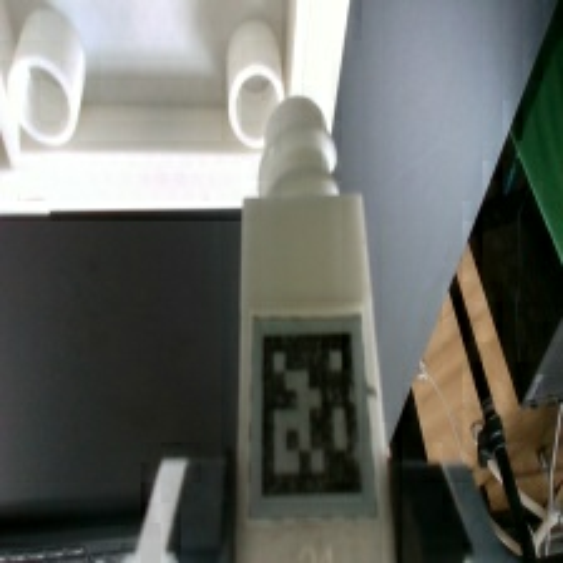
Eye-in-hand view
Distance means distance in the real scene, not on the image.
The direct distance between the point at (36, 197) and the point at (74, 54) works out to 5.5 cm.
Between the point at (521, 327) and the point at (74, 54), the object deeper in the scene is the point at (521, 327).
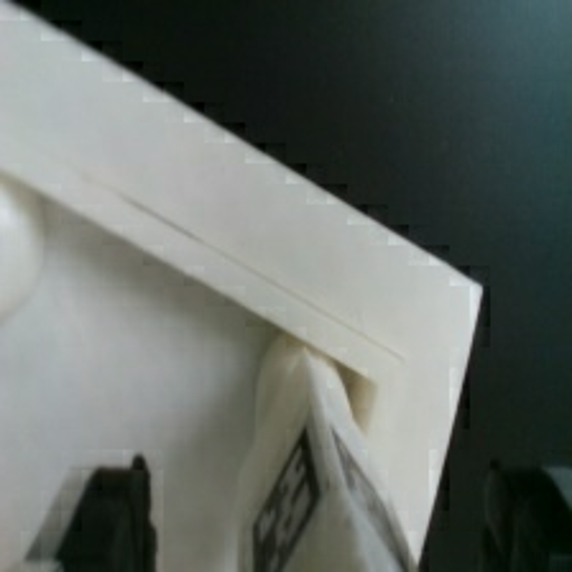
The direct distance between the point at (82, 376) and the point at (443, 534) works out to 14.8 cm.
Between the point at (88, 445) and the point at (284, 463), the object deeper in the scene is the point at (88, 445).
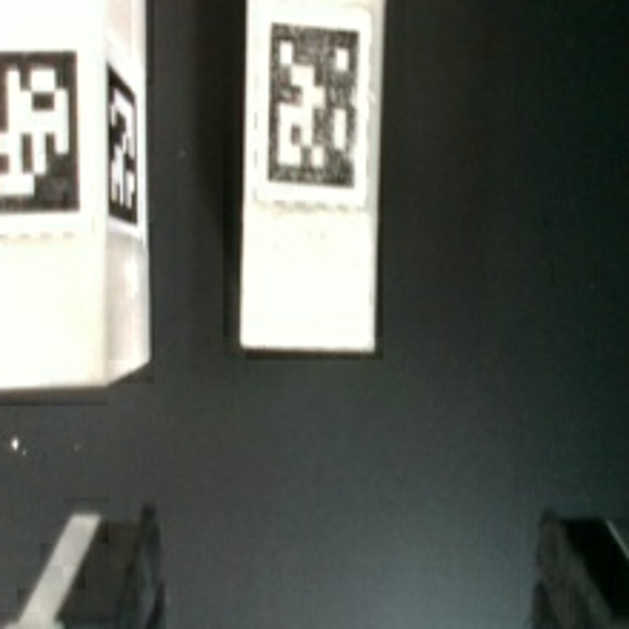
The direct distance between the point at (181, 307) and the point at (307, 490) works out to 4.7 cm.
Between the point at (335, 235) and the point at (130, 427), the object deeper in the scene is the point at (130, 427).
